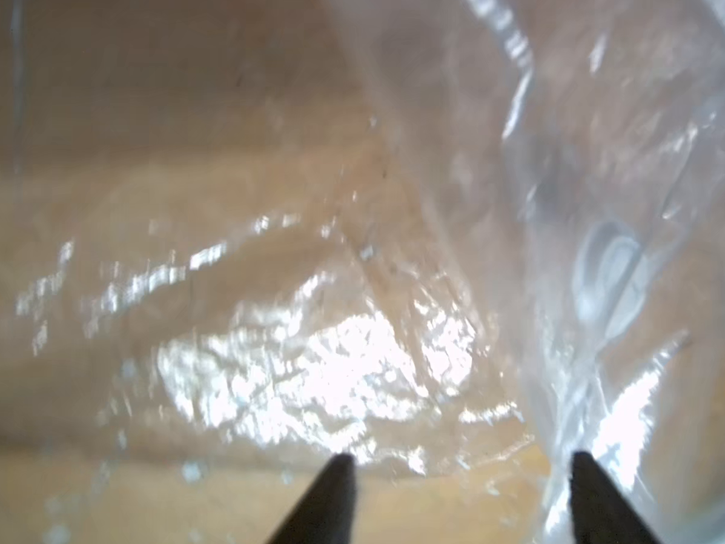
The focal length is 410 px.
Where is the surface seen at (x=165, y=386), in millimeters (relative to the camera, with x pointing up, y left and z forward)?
(-43, 78, 195)

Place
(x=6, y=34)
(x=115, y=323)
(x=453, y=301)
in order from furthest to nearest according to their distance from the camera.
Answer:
(x=453, y=301) → (x=115, y=323) → (x=6, y=34)

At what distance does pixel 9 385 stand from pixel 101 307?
0.124ft

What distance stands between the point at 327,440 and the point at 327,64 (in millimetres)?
169

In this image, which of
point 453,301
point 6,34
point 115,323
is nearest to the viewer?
point 6,34

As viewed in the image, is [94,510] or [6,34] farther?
[94,510]

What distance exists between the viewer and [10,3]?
14.9 cm

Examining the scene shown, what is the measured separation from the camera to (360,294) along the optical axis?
205 mm

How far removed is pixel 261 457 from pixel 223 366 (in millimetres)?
49

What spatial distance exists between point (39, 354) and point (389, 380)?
14.0 centimetres

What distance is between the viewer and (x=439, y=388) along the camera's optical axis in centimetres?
23.3

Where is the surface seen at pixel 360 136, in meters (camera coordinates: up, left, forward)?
(0.057, -0.001, 0.184)

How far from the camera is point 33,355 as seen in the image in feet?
0.59

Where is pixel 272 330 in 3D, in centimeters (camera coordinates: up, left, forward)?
(-2.4, 3.8, 19.9)

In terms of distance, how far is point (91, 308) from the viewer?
0.590ft

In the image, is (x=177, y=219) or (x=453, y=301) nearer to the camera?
(x=177, y=219)

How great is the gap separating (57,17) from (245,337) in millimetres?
124

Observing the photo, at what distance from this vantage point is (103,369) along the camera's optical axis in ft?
0.61

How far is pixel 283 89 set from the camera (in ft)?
0.56

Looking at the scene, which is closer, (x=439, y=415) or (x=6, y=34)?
(x=6, y=34)

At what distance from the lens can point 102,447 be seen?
0.642 feet

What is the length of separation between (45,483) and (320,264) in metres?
0.13

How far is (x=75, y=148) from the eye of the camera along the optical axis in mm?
164
